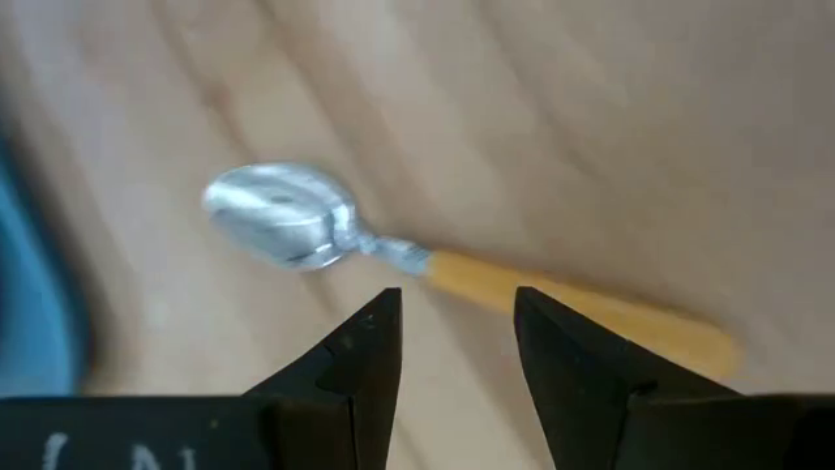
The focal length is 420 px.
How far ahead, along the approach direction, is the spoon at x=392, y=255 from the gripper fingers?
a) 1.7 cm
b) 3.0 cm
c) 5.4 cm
c)
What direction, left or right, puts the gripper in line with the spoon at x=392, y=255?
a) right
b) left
b)
